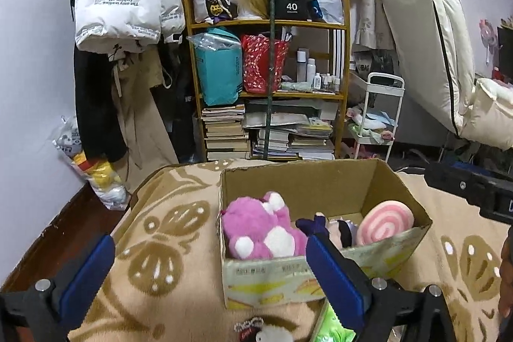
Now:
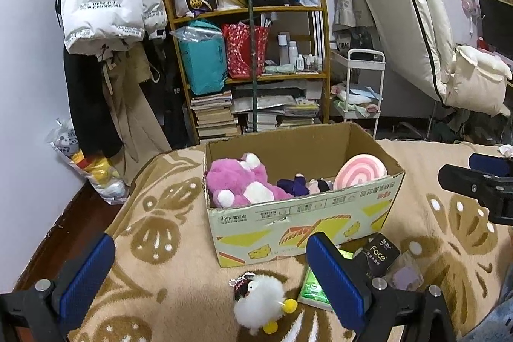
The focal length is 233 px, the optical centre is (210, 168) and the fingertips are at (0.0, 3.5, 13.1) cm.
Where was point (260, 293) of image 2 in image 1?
out of view
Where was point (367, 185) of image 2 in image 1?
[395, 238]
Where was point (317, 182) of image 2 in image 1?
[337, 223]
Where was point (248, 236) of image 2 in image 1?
[262, 286]
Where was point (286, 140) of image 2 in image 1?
[310, 175]
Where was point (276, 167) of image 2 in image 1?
[297, 205]
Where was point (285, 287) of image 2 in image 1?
[294, 336]
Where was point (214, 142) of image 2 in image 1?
[231, 170]
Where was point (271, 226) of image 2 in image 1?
[289, 277]
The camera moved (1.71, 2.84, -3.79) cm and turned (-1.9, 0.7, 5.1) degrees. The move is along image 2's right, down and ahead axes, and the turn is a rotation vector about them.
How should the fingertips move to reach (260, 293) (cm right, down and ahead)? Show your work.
In image 1: out of view, so can't triangulate
Estimated depth ≈ 21.5 cm
Right of the camera ≈ 5.2 cm
Down from the camera ≈ 13.1 cm
Offset = (right, down, depth) − fingertips = (5.2, 13.1, 21.5) − (0.0, 3.5, 13.1) = (5.2, 9.6, 8.4) cm
Is that point where the fingertips would close? no
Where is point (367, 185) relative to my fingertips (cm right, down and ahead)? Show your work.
In image 1: (395, 238)
Lens distortion: too large to triangulate
Estimated depth ≈ 21.0 cm
Right of the camera ≈ 16.9 cm
Down from the camera ≈ 1.9 cm
Offset = (right, down, depth) − fingertips = (16.9, 1.9, 21.0) − (0.0, 3.5, 13.1) = (16.9, -1.6, 7.9) cm
Is that point where the fingertips would close? no
